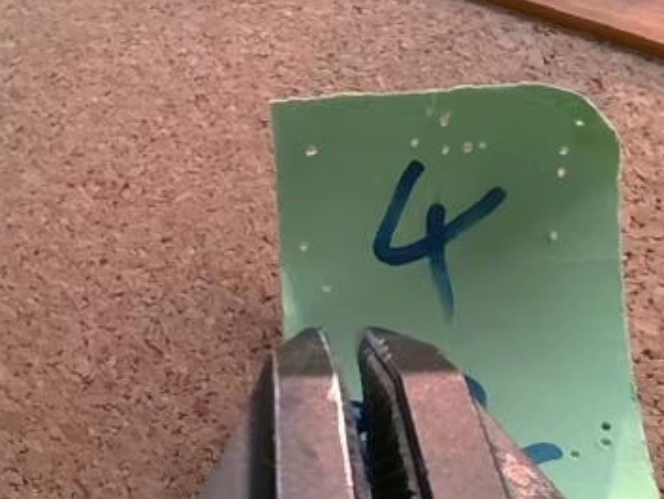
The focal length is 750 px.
<question>Which is nearer in depth, the point at x=290, y=21 or the point at x=623, y=272? Use a full sentence.</question>
<answer>Between the point at x=290, y=21 and the point at x=623, y=272, the one more in the foreground is the point at x=623, y=272.</answer>
<question>camera to the green note at x=480, y=277 distance pls
Use a full sentence.</question>
<answer>In camera coordinates, the green note at x=480, y=277 has a depth of 0.117m.</answer>
<question>So how far away from us is the point at x=653, y=321 in this picture? Use a full sentence.</question>
<answer>By my estimate, the point at x=653, y=321 is 0.120m from the camera.</answer>
<question>What is the distance between the point at x=606, y=221 and the green note at x=480, y=277, measured point to point? Use a full sentence.</question>
<answer>The 3D distance between the point at x=606, y=221 and the green note at x=480, y=277 comes to 0.020m.</answer>
<question>Estimate the distance between the camera and the point at x=177, y=375. Tell me briefly.</question>
<answer>The point at x=177, y=375 appears at a camera distance of 0.115m.</answer>
<question>The point at x=514, y=98 — depth? Use a full sentence.</question>
<answer>The range from the camera to the point at x=514, y=98 is 0.114m.</answer>
